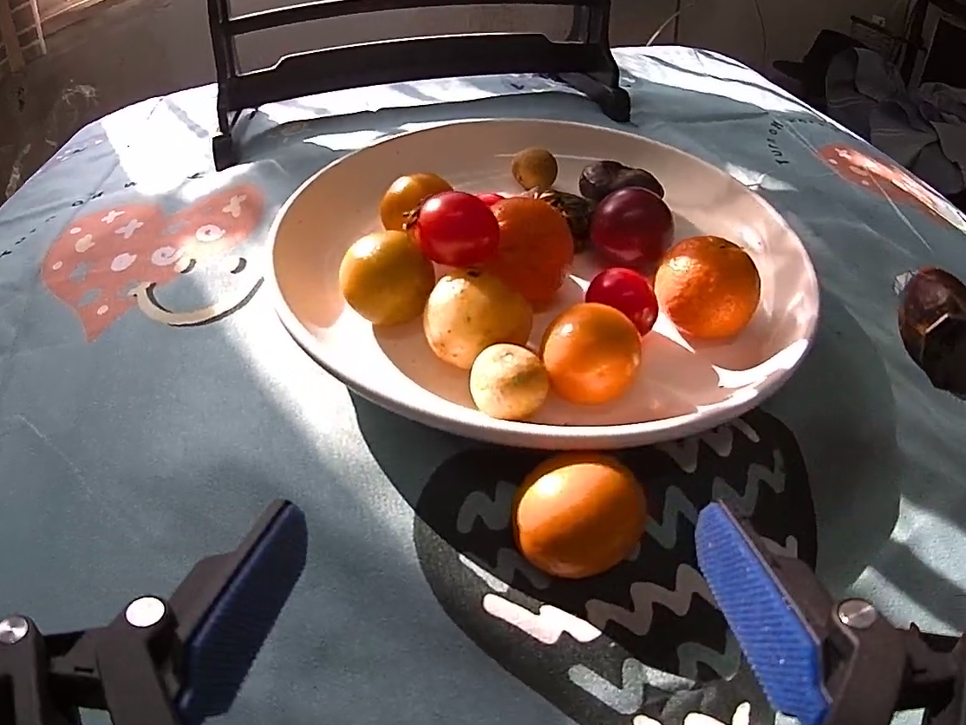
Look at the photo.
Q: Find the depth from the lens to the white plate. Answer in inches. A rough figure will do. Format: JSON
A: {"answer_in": 8}
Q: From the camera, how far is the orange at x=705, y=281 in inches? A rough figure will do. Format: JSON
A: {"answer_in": 8}
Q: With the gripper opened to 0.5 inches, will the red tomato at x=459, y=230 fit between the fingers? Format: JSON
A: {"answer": false}
